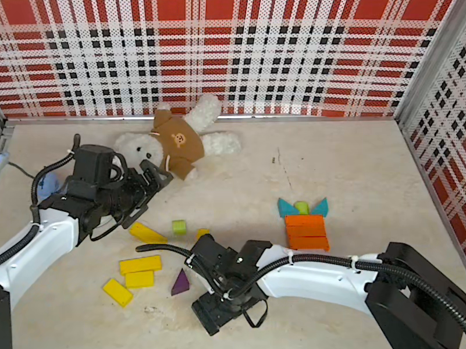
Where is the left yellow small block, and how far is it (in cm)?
(118, 292), 90.6 cm
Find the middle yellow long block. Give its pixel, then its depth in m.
(146, 264), 0.950 m
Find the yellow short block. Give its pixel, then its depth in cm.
(134, 280), 91.5 cm
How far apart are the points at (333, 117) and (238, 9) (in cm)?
46.5
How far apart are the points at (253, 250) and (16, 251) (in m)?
0.337
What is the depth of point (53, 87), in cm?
120.0
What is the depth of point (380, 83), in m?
1.196
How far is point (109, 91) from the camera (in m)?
1.222
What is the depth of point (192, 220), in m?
1.026
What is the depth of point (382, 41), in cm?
108.6
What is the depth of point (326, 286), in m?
0.530
